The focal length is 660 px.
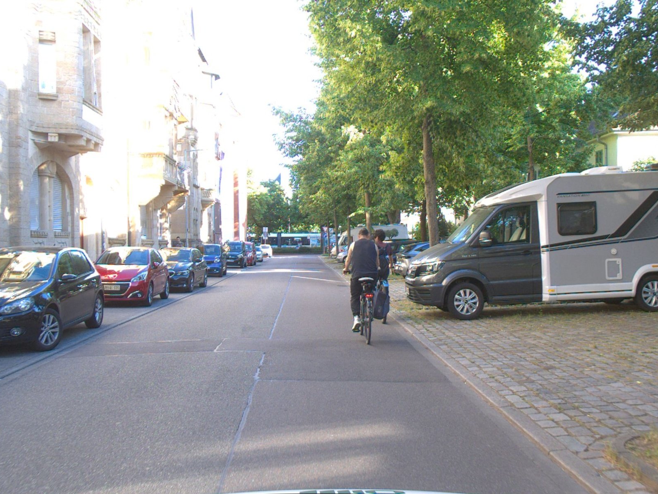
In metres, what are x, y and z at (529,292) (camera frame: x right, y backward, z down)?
(3.86, -12.88, 0.83)

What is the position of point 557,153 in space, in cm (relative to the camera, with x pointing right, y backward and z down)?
(936, -2735, -363)

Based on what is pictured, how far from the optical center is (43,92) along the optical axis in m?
20.5

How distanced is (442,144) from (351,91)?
355 cm

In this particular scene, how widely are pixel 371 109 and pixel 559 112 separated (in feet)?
31.9

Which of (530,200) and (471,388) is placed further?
(530,200)

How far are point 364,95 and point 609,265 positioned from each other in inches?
260

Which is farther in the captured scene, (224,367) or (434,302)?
(434,302)

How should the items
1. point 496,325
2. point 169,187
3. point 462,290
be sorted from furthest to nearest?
point 169,187 → point 462,290 → point 496,325

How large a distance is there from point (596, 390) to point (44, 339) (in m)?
7.42

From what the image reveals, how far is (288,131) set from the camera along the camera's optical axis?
2804cm

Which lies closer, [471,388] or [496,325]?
[471,388]

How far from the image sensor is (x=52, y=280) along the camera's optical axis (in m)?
10.3

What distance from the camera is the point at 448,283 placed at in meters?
12.8

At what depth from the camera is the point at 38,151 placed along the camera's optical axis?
60.0 feet

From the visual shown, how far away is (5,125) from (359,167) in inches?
505

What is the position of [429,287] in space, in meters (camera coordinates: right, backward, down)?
(1.96, -13.01, 0.76)

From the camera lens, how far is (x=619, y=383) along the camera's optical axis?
23.0 ft

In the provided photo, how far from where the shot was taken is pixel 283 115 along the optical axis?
28.3m

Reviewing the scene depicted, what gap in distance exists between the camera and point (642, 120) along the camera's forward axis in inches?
446

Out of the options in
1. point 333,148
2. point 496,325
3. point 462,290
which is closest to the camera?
point 496,325

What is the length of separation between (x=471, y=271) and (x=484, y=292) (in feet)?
1.50

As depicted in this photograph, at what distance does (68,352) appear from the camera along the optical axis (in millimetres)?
10111
